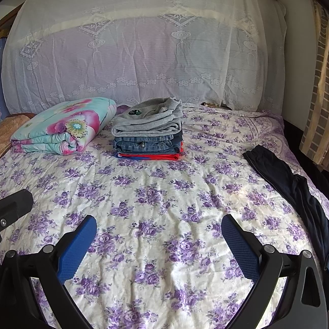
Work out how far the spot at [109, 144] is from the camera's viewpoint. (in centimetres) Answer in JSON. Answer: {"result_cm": 58.4}
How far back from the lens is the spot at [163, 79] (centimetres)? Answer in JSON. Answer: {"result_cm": 71.8}
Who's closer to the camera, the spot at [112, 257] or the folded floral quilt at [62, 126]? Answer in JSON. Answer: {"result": "spot at [112, 257]"}
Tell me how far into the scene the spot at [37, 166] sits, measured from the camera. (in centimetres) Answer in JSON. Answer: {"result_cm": 41.1}
